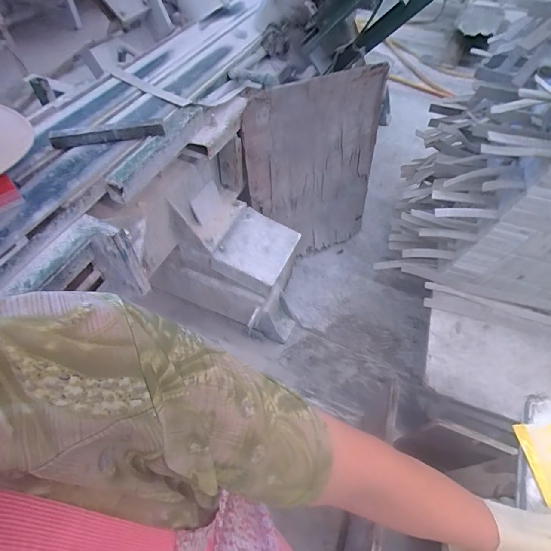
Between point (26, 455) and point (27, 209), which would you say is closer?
point (26, 455)

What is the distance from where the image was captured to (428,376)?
3.500 feet

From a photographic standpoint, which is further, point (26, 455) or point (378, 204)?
point (378, 204)

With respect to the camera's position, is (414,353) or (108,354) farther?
(414,353)

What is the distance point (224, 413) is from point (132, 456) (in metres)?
0.05

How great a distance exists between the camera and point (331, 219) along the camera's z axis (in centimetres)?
158.5

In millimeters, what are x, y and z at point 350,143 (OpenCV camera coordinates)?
(294, -520, 1365)

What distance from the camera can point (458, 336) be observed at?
114.5cm

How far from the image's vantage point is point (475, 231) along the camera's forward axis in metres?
1.14

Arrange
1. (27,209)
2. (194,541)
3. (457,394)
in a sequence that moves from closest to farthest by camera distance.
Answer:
(194,541) < (27,209) < (457,394)

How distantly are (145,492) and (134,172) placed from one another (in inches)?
29.79

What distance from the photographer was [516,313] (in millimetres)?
1198

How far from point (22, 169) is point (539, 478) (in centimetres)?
108.3

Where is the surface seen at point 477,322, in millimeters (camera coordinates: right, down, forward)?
(687, 159, 1178)

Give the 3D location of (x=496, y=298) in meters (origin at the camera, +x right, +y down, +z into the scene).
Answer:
(0.782, 0.083, 1.225)

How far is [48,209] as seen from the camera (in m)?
0.73

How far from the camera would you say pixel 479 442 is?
75.8cm

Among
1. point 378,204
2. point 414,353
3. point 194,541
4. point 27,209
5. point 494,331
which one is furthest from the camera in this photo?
point 378,204

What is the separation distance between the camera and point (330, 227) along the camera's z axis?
1.61 meters

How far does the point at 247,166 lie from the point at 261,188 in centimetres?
11.6

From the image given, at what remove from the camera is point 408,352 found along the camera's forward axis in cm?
136.1

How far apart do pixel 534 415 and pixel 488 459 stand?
35.0cm

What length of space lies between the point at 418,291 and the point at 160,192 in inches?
44.75
